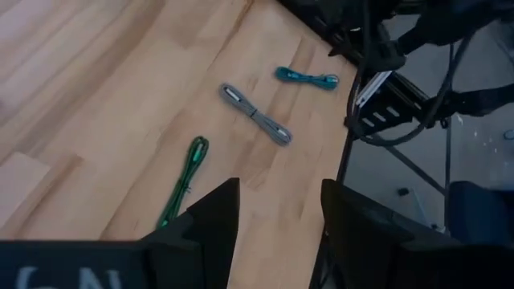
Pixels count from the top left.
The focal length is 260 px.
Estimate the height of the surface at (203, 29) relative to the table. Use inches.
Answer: Relative to the table, the height of the surface at (203, 29) is 0 inches.
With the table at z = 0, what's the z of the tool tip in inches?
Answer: The tool tip's height over the table is 12 inches.
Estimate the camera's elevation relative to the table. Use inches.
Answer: The camera is 16 inches above the table.
